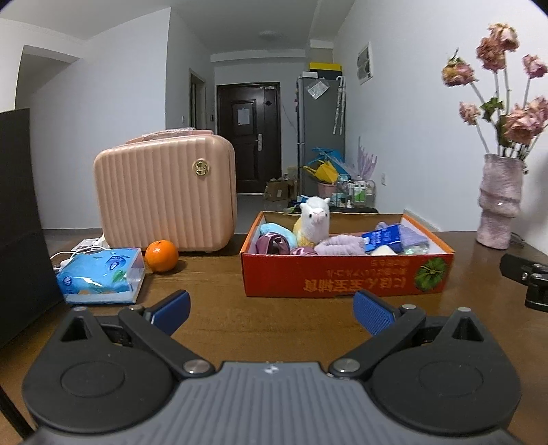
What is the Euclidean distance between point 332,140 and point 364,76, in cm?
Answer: 102.1 centimetres
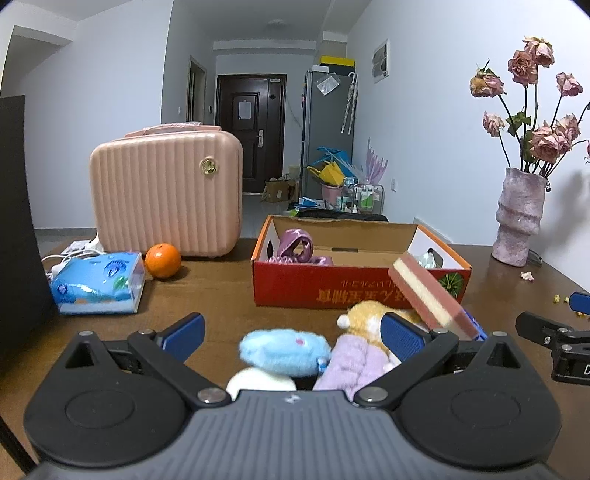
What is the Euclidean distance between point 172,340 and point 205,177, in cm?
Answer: 38.7 centimetres
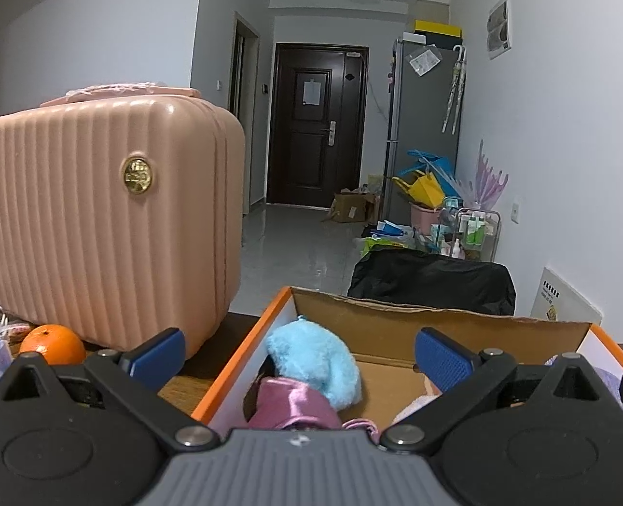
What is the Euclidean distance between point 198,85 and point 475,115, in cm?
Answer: 199.8 centimetres
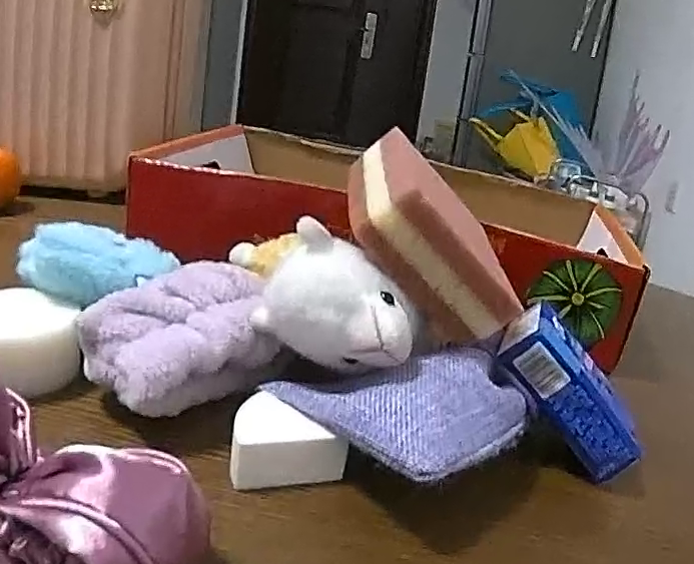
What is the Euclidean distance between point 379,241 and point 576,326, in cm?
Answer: 20.2 centimetres
